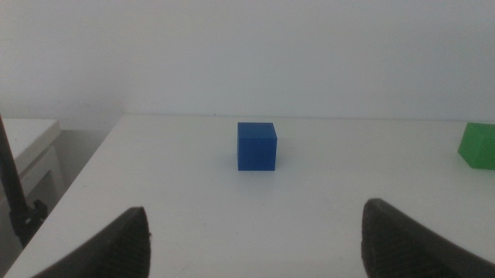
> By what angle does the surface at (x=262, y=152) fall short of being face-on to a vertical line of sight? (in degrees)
about 85 deg
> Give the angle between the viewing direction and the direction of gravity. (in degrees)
about 63 deg
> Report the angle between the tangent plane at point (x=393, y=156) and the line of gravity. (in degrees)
about 90 deg
